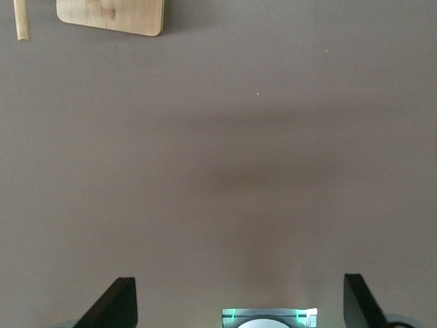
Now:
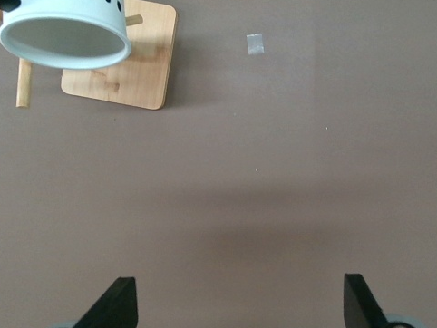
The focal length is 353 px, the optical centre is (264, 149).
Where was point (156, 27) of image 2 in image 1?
out of view
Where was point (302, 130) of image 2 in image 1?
[302, 54]
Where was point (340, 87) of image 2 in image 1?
[341, 7]
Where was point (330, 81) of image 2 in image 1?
[330, 0]
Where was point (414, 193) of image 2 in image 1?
[412, 114]
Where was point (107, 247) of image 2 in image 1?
[121, 171]
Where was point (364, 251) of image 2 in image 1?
[361, 169]
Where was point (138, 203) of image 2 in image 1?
[146, 129]
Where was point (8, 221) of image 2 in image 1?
[27, 149]
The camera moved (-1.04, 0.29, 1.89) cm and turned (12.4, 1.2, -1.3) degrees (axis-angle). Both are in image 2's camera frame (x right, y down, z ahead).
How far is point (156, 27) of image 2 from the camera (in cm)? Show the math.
Match in image 1: out of view, so can't triangulate
Depth by eye ≈ 53.6 cm
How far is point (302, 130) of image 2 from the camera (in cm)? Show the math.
Match in image 1: (302, 54)
Lens distortion: small
Without the rotation = (302, 54) rotated by (-12.4, -1.2, 1.3) degrees = (295, 133)
Parallax in x = 295 − 302 = -7 px, too small to triangulate
Depth by eye ≈ 55.6 cm
